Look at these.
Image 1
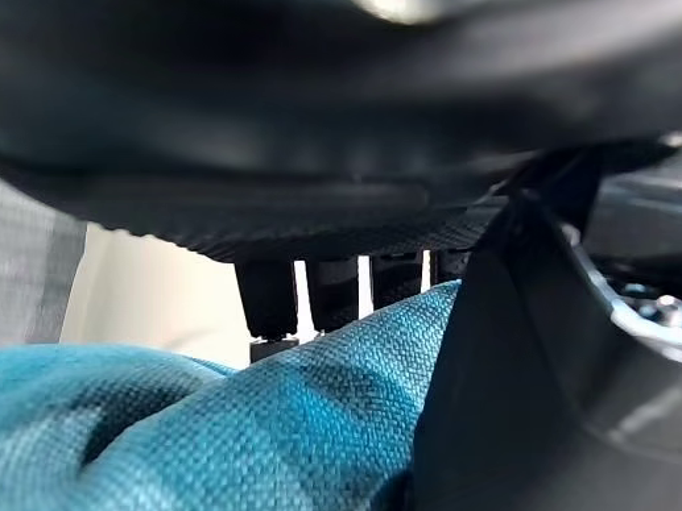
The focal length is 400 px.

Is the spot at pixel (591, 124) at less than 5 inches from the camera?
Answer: Yes.
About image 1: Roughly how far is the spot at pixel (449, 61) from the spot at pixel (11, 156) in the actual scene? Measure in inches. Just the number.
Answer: 2.6
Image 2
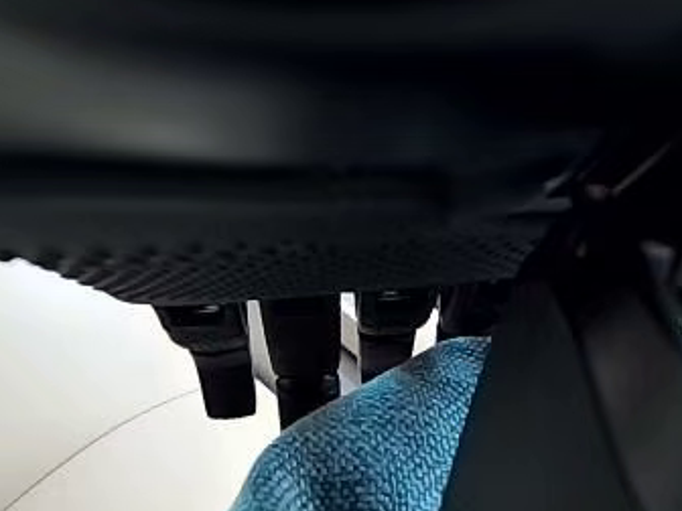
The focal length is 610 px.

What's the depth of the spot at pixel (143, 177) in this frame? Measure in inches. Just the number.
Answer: 2.5
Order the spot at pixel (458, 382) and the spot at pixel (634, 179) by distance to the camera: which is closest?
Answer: spot at pixel (634, 179)
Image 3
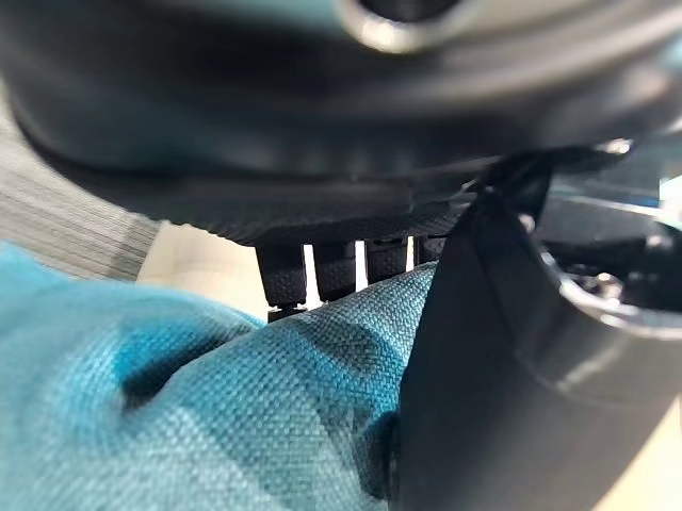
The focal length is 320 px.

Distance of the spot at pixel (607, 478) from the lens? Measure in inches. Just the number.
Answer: 2.5
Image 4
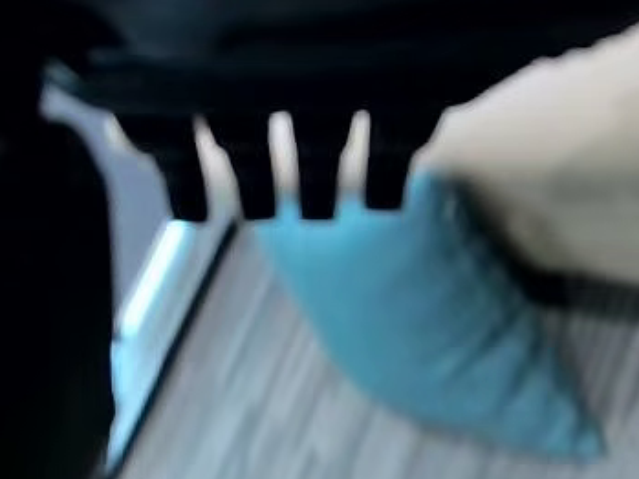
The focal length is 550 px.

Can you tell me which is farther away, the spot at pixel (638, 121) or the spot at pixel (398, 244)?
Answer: spot at pixel (398, 244)
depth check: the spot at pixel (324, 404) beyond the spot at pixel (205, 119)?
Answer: Yes.
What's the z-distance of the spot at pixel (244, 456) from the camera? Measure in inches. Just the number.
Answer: 43.0
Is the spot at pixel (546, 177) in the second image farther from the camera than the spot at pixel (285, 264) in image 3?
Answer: No.
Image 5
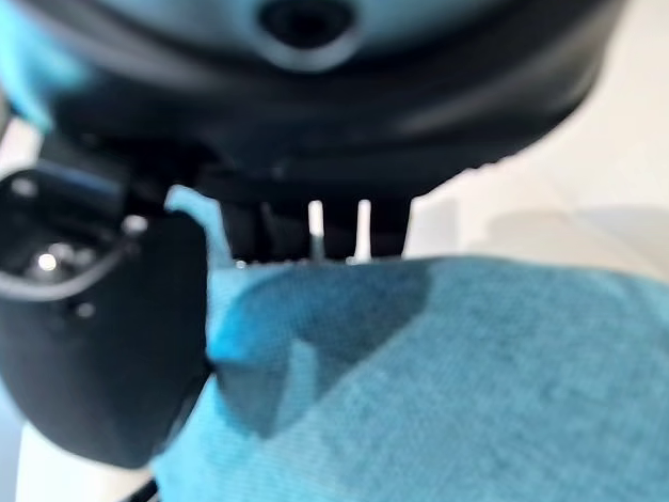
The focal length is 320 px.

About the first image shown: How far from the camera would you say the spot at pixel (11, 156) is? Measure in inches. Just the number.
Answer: 2.5
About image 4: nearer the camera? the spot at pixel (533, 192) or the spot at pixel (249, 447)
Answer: spot at pixel (533, 192)
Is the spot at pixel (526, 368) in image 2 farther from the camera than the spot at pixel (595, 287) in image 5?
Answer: No.
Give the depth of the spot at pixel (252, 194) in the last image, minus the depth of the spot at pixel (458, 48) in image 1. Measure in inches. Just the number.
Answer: 1.1
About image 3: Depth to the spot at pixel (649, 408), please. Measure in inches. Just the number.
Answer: 2.2
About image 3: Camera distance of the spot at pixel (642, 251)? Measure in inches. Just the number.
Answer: 2.4
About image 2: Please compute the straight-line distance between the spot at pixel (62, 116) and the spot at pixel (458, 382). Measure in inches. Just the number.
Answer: 2.3
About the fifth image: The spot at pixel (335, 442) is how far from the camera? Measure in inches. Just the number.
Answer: 3.3
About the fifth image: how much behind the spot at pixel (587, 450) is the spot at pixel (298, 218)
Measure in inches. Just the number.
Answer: 1.3
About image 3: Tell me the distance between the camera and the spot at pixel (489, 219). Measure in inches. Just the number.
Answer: 2.5
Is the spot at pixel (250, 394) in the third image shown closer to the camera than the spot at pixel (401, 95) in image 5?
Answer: No.
